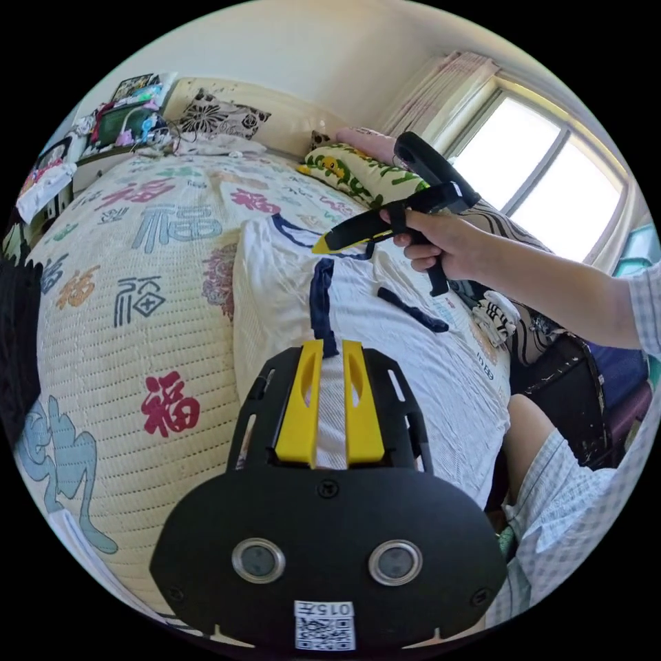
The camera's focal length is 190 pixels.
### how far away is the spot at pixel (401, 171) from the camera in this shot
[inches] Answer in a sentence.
Relative to the camera, the spot at pixel (401, 171) sits at a depth of 35.7 inches.

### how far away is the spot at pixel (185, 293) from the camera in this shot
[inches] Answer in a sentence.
The camera is separated from the spot at pixel (185, 293) by 6.9 inches.

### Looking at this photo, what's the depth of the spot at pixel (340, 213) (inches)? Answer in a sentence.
The distance from the camera to the spot at pixel (340, 213) is 24.2 inches.

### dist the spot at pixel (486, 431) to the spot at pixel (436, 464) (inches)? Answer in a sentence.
The actual distance between the spot at pixel (486, 431) and the spot at pixel (436, 464) is close to 7.9 inches.

